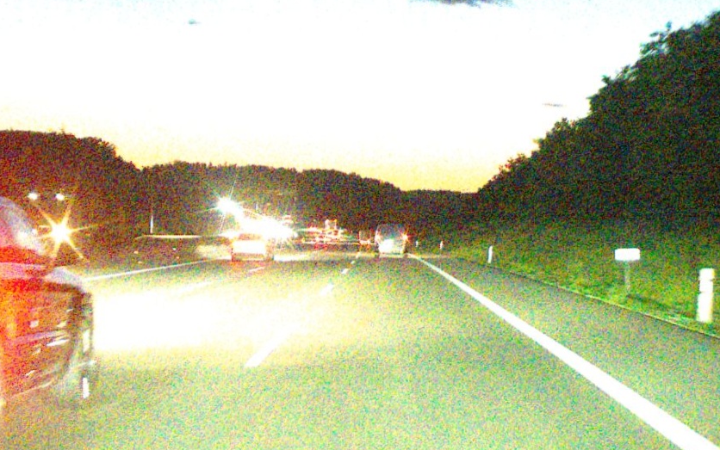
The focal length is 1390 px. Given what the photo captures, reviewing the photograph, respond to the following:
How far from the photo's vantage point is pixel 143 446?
32.7 feet

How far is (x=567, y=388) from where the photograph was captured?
13942 millimetres

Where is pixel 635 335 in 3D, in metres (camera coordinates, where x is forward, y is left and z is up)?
(21.39, -4.27, -1.65)

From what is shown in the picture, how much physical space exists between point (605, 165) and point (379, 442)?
64.9 metres

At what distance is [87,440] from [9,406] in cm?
83

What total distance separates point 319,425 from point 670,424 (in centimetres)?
292

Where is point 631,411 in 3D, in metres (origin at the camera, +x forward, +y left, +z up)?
(12.19, -2.40, -1.57)

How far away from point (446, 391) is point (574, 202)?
201ft

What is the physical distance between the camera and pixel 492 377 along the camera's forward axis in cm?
1481

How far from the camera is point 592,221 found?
73.3 meters

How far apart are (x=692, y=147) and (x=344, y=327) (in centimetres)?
2568

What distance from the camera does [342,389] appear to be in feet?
44.6

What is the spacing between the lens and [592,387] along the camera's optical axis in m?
14.1

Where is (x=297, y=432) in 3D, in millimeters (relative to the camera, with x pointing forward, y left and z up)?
(10723, 478, -1518)

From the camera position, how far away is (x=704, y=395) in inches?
532

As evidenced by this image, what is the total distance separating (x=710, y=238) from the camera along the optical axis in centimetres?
4458

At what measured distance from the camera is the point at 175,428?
10740 mm
